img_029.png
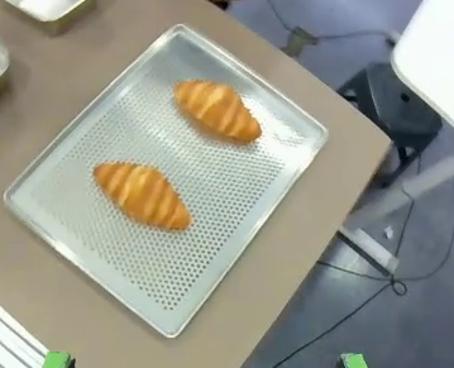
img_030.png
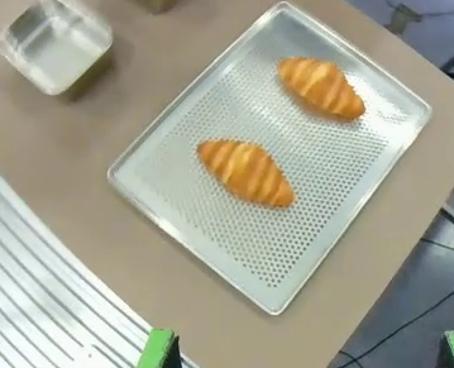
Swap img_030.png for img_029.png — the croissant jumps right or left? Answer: left
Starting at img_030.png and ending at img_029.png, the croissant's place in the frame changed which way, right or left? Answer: left
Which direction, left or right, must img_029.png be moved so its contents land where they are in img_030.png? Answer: right
